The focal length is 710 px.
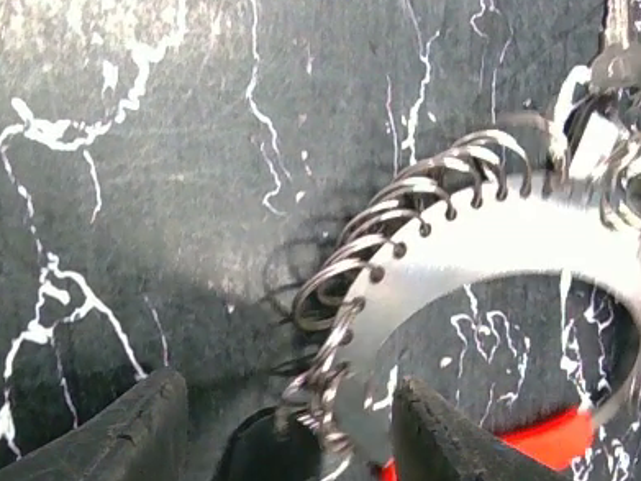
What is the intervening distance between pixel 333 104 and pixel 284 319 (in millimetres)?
50

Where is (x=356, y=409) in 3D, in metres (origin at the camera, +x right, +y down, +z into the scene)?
(0.009, 0.043, 0.179)

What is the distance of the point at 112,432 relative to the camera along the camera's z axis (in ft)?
0.33

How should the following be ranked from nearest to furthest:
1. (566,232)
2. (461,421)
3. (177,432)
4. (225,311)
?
1. (461,421)
2. (177,432)
3. (225,311)
4. (566,232)

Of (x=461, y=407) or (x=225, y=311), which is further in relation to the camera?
(x=461, y=407)

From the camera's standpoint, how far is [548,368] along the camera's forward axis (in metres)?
0.22

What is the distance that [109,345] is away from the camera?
0.14 meters

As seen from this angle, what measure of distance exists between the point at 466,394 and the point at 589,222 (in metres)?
0.06

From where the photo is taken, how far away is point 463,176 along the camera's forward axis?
0.18 m

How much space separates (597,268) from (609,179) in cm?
2.6

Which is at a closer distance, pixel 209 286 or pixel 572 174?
pixel 209 286

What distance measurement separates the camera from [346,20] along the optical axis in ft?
0.53

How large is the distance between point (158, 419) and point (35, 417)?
37 millimetres

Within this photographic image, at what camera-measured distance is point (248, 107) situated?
0.15 m

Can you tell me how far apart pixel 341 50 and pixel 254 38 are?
0.85 inches

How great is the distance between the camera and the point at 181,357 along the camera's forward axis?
0.498 feet

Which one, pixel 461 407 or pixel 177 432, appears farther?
pixel 461 407

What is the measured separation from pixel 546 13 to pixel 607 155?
0.04 m

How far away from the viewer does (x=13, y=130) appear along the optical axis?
129 mm

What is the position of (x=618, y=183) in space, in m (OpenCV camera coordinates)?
(0.086, -0.016, 0.210)

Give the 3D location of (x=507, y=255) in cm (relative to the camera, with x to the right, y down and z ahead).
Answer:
(4.9, 0.4, 18.9)

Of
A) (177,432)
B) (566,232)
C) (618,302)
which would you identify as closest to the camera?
(177,432)

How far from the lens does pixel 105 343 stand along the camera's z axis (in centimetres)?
14.3
